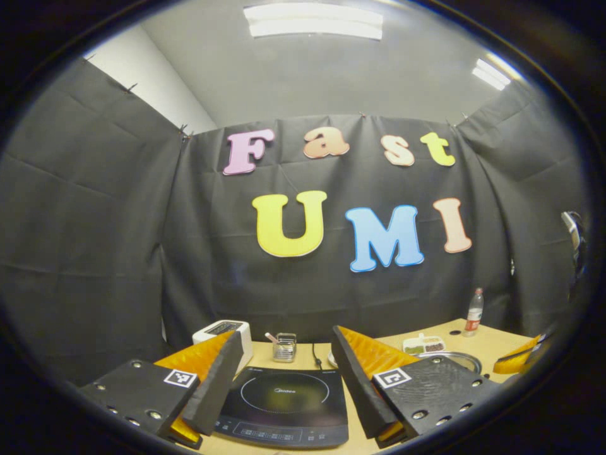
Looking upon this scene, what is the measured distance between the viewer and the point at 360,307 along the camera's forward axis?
33.42 inches

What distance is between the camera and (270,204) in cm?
101.0

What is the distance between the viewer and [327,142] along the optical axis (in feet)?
3.737

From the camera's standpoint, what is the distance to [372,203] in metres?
0.994

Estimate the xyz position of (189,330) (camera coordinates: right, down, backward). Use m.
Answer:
(-0.592, 0.622, -0.818)

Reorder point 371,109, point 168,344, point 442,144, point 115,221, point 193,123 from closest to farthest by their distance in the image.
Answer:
point 115,221, point 168,344, point 442,144, point 193,123, point 371,109

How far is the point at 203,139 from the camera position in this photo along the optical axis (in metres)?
1.205

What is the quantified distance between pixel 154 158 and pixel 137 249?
0.663 m

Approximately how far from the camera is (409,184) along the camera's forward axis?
1.019 metres

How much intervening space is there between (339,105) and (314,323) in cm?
274.0

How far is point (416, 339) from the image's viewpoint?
0.630m

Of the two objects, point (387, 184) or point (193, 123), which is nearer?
point (387, 184)

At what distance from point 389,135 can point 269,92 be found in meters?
1.828

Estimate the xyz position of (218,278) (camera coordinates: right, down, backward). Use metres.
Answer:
(-0.416, 0.285, -0.902)

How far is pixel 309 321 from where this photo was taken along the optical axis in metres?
0.846

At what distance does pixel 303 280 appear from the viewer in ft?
2.940

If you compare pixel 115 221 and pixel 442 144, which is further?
pixel 442 144

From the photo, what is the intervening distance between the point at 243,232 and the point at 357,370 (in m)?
0.946

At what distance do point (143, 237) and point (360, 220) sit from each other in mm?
1113

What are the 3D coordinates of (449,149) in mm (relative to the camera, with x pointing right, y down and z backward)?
(1088, -650, -1089)

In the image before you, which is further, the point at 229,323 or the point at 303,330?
the point at 303,330

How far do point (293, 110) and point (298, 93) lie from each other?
317 millimetres

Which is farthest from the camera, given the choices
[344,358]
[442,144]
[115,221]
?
[442,144]
